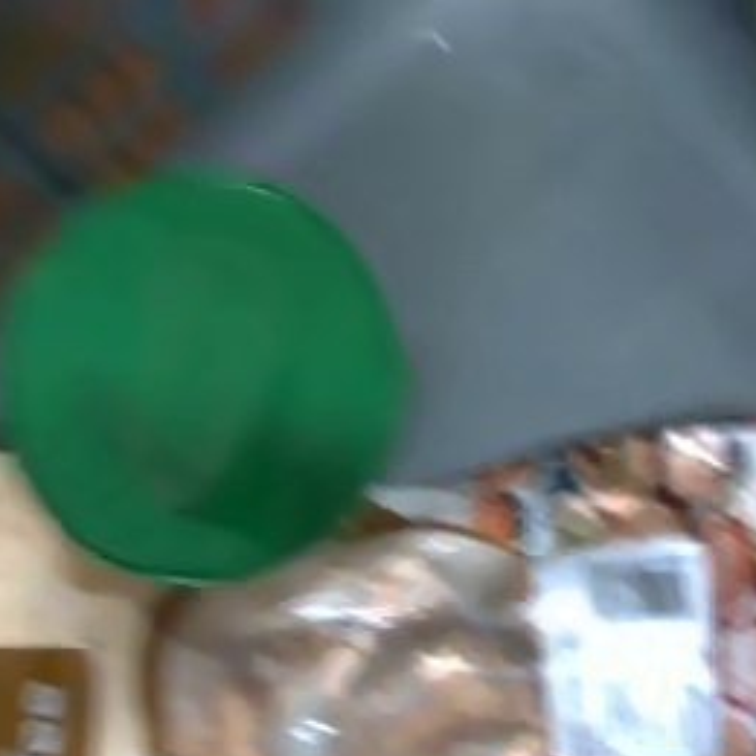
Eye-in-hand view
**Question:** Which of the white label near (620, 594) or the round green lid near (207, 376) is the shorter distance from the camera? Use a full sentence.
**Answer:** In the depth comparison of the white label near (620, 594) and the round green lid near (207, 376), the closer one is the round green lid.

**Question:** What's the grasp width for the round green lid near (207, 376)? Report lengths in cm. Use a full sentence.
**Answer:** The estimated width of the round green lid near (207, 376) is 6.3 cm.

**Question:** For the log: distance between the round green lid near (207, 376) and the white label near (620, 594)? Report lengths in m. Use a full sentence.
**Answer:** The actual distance between the round green lid near (207, 376) and the white label near (620, 594) is close to 0.108 m.

